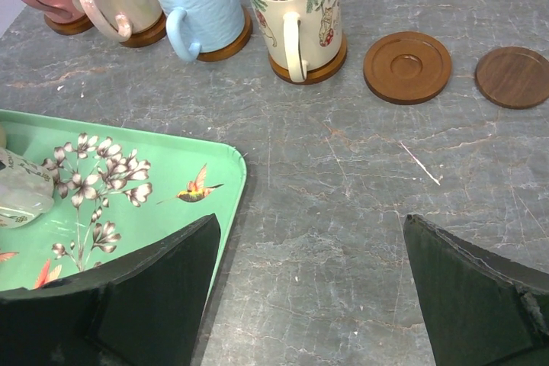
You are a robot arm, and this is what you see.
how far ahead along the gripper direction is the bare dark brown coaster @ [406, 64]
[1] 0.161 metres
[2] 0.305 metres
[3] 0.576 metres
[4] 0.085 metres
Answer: 2
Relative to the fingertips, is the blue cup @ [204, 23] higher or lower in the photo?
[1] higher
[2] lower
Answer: 1
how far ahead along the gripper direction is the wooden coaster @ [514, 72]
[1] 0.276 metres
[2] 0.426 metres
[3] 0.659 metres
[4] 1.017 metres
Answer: 1
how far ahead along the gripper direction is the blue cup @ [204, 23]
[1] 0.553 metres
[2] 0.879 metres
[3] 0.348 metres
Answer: 3
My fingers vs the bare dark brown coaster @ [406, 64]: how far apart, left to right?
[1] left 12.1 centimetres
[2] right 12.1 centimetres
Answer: 2
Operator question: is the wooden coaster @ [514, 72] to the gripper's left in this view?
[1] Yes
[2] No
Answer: 2
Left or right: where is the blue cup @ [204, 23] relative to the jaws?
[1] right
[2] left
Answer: 2
